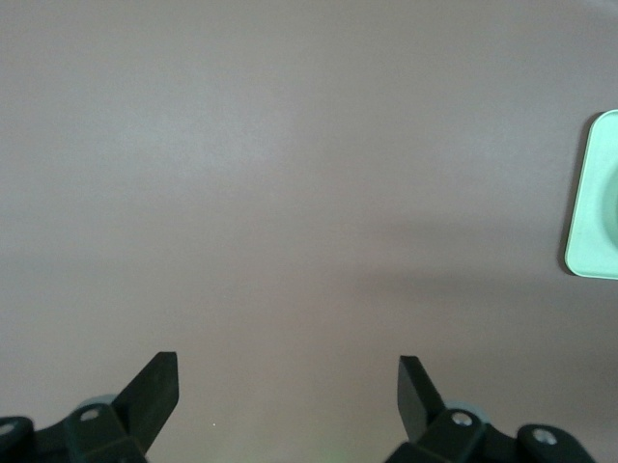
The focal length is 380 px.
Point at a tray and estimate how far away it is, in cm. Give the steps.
Position in the image: (589, 207)
Edge pixels: (590, 124), (590, 277)
Size in pixels = 277 - 124 = 153 px
Actual size ≈ 24.8 cm
Depth = focal length × actual size / size in pixels = 380 × 24.8 / 153 = 61.6 cm
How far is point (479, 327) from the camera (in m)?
0.639
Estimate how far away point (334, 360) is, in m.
0.653
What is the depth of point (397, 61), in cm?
58.1
